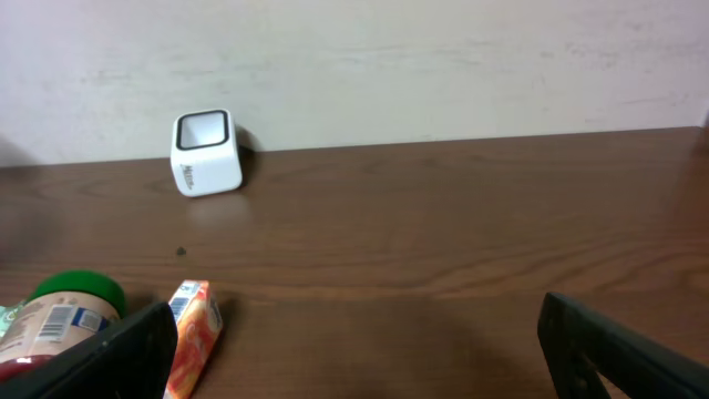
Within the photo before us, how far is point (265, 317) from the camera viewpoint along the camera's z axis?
304mm

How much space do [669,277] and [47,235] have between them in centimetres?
66.5

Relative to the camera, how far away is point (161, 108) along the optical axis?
1.877 feet

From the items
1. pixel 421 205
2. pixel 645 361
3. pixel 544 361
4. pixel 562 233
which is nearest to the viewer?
pixel 645 361

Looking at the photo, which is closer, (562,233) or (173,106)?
(562,233)

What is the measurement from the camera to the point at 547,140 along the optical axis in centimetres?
56.0

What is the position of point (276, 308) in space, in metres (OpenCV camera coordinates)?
(-0.065, 0.096, 0.312)

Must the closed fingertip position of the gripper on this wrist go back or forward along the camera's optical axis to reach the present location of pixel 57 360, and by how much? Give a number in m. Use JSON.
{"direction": "back", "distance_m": 0.033}

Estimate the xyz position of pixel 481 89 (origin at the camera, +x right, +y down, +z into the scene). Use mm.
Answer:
(196, -164, 541)

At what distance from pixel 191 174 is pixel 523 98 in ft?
1.624

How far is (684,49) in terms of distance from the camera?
1.655 ft

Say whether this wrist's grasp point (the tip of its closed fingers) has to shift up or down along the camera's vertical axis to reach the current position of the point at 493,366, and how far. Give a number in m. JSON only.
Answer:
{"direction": "down", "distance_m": 0.083}

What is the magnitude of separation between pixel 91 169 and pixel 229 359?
508 millimetres

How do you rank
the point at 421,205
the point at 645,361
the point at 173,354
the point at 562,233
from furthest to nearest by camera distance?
the point at 421,205
the point at 562,233
the point at 173,354
the point at 645,361

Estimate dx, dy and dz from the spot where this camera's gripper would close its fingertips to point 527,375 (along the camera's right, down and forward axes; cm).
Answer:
(12.1, 8.6, 14.8)

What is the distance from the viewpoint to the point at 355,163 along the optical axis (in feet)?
1.776

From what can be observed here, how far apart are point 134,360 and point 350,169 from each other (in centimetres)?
46.3

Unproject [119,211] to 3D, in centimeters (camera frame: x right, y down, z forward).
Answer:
(-31.0, 1.8, 47.6)

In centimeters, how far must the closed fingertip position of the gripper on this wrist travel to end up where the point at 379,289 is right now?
23.2

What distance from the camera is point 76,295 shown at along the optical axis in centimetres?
26.0

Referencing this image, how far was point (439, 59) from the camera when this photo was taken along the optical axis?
1.704ft

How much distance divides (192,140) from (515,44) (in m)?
0.474

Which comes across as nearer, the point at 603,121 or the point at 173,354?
the point at 173,354

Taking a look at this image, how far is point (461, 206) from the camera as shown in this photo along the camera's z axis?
1.387 ft

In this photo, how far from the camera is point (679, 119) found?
1.831ft

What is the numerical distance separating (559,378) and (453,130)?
0.524 m

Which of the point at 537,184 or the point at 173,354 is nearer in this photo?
the point at 173,354
